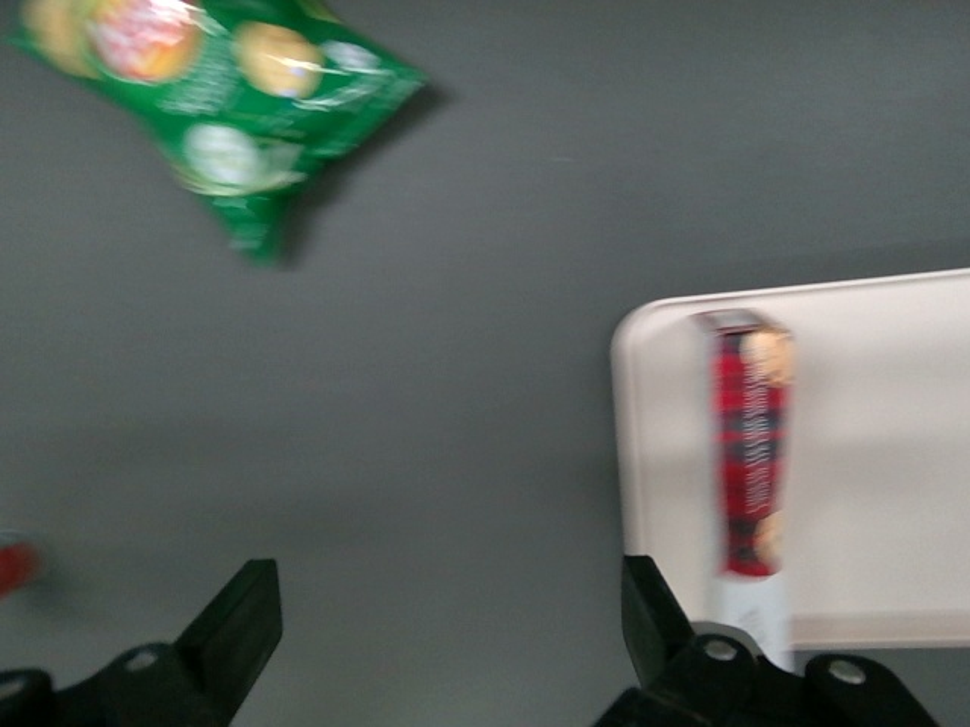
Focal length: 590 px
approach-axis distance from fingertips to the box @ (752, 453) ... 6.9 in
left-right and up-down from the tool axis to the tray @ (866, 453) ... Right: 10.3 in and down: 1.5 in
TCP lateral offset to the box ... Right: 6.5 in
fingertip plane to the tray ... 8.5 in
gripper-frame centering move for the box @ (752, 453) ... Right: 6.5 in and down: 1.0 in
